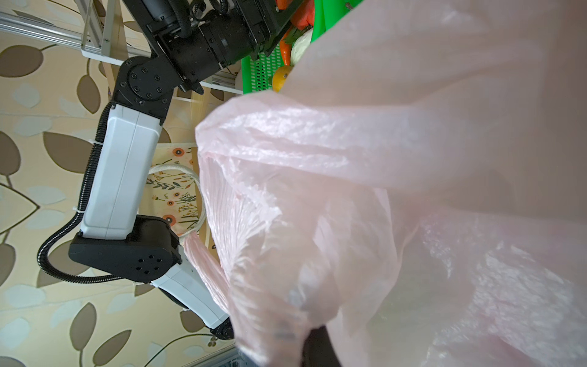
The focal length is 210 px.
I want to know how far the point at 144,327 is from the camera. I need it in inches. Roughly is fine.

26 inches

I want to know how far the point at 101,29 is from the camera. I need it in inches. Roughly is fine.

15 inches

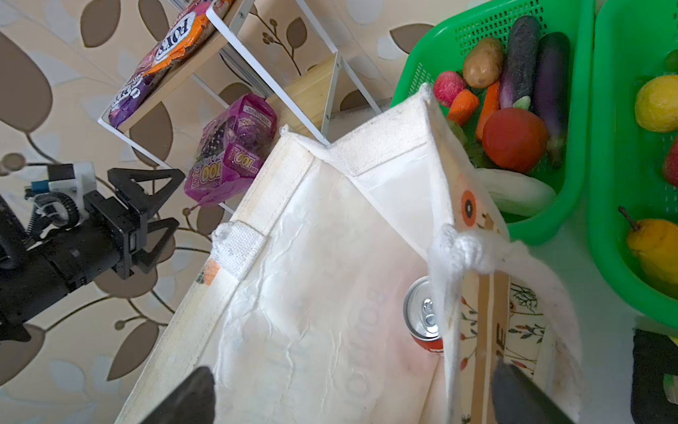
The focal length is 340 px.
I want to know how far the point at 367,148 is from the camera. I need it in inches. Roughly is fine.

8 inches

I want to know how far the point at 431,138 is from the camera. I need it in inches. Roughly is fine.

6 inches

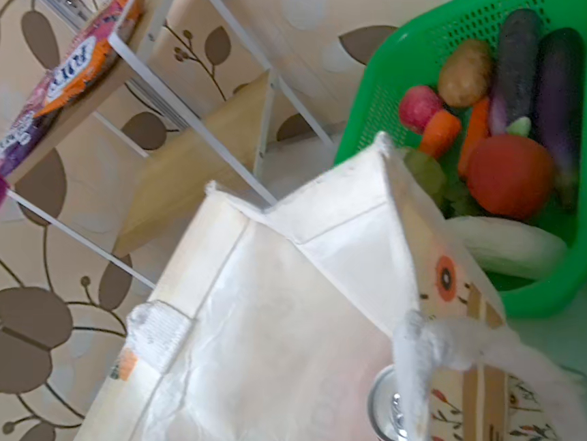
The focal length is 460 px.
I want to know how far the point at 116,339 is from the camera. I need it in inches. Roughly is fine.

31 inches

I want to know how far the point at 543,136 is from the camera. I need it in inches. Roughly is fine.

18 inches

